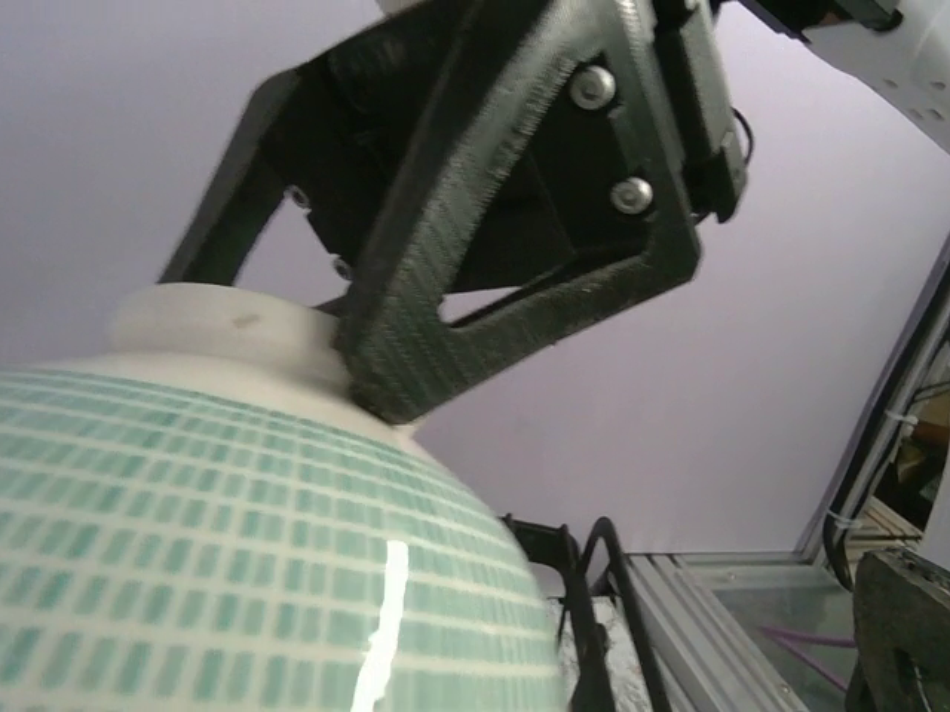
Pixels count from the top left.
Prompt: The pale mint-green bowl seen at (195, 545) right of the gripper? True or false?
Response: False.

